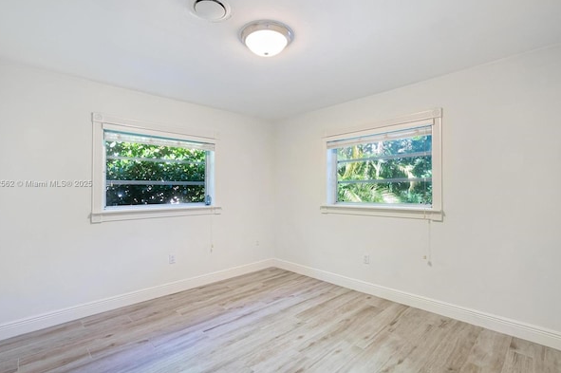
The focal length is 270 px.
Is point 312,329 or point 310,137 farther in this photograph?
point 310,137

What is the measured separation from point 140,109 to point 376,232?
10.7 feet

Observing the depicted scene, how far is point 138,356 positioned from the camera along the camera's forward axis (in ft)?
6.96

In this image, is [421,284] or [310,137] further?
[310,137]

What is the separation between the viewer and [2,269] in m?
2.36

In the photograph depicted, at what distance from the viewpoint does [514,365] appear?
205 cm

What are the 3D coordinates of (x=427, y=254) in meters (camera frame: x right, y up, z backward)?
(1.59, -0.74, -2.95)

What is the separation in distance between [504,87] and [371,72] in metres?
1.18

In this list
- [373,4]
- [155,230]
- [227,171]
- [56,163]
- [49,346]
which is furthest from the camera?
[227,171]

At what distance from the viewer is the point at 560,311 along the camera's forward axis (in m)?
2.26

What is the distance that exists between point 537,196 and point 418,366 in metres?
1.75

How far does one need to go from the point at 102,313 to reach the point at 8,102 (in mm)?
2250

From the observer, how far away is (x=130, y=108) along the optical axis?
3127 mm

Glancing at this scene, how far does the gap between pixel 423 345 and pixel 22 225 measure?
12.3ft

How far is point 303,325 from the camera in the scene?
2.63m

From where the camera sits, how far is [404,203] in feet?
10.7

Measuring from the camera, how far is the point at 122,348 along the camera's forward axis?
222 centimetres

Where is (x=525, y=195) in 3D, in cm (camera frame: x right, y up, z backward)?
(214, -7, -241)

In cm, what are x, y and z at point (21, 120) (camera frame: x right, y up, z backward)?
(-244, 63, -247)

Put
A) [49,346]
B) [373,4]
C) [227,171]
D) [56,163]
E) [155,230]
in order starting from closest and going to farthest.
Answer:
[373,4], [49,346], [56,163], [155,230], [227,171]

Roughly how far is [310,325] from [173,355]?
125 cm

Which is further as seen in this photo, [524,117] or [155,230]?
[155,230]

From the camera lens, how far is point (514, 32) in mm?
2072
